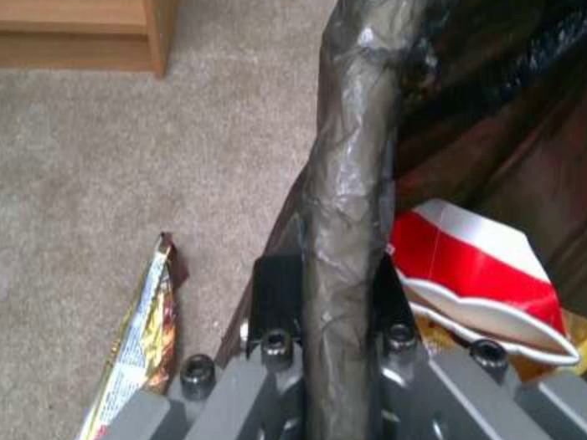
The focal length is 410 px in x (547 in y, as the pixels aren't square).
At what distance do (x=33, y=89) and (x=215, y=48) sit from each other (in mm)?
284

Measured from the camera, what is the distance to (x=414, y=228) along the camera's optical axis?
26.2 centimetres

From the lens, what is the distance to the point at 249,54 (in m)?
0.69

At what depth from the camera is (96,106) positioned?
0.60m

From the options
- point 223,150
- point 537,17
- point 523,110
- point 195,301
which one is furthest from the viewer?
point 223,150

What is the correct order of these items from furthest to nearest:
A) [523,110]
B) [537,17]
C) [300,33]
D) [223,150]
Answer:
[300,33], [223,150], [523,110], [537,17]

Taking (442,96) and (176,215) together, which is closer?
(442,96)

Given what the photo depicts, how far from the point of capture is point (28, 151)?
0.54 metres

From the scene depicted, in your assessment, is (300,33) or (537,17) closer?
(537,17)

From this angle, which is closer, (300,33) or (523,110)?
(523,110)

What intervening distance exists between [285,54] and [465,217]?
498 millimetres

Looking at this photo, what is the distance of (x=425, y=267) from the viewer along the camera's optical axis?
25.6 centimetres

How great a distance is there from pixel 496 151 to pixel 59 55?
0.64 metres

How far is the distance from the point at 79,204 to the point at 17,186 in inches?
3.47

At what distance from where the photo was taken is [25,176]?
1.711 ft

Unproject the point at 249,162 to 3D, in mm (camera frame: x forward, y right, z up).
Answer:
(565, -61, 59)

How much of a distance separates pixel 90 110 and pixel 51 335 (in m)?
0.28

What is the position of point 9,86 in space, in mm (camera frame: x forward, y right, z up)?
(605, -433, 153)

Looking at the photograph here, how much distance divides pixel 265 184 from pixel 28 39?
0.41 meters

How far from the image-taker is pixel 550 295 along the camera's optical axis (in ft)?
0.78

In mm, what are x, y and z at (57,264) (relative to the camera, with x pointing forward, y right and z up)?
(462, -275, -39)

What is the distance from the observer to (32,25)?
0.60 m

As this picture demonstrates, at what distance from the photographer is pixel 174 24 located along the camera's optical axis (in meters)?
0.70
